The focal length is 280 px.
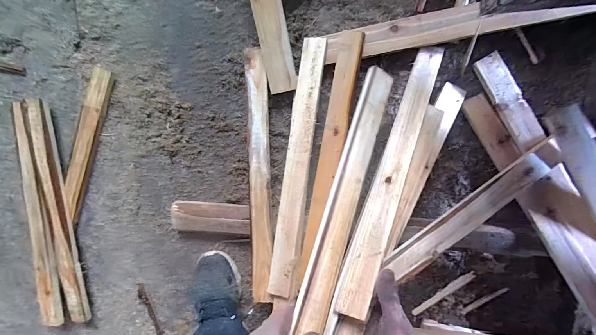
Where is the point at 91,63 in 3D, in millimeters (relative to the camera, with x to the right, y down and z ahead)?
(-417, -211, 562)

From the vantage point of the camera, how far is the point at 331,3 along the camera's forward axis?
0.513 metres

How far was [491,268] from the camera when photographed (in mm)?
577

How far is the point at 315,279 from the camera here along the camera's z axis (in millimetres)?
350

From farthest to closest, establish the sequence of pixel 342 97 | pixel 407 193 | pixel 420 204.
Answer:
pixel 420 204
pixel 342 97
pixel 407 193

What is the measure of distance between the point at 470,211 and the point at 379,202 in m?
0.148

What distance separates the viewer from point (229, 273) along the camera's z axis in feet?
1.939

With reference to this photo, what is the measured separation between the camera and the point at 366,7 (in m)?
0.510

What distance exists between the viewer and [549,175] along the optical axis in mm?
478

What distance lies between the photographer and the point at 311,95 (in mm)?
504

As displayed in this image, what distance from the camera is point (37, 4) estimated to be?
0.539 metres

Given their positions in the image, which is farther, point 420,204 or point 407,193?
point 420,204

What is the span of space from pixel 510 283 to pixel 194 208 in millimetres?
676

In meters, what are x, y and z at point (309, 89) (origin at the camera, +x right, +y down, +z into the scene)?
(0.021, -0.141, 0.503)

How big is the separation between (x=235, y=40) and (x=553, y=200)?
640mm

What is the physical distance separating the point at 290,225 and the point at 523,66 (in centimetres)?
51.1

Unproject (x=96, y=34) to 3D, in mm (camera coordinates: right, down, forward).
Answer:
(-398, -263, 549)

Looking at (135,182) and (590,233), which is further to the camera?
(135,182)

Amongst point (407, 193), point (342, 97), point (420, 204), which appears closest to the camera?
point (407, 193)

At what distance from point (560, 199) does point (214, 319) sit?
0.665 m

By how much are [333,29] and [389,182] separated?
30.7 centimetres

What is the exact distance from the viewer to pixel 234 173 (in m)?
0.584

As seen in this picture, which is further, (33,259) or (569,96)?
(33,259)
